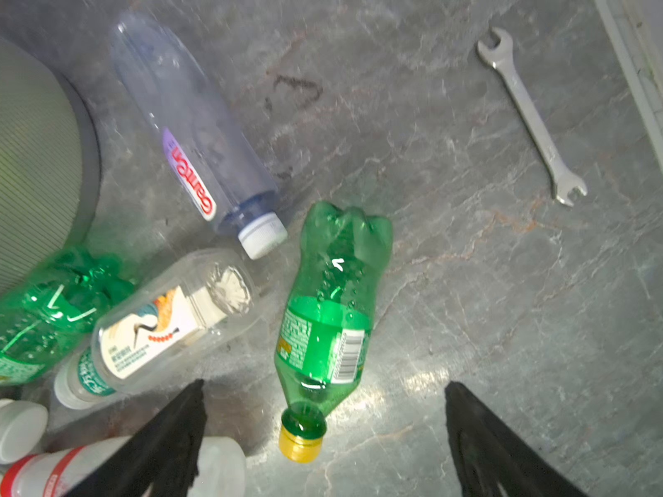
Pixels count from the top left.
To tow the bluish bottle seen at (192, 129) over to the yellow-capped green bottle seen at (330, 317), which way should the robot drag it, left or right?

right

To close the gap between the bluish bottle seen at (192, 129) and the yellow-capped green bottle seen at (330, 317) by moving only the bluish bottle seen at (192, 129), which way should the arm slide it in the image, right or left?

right

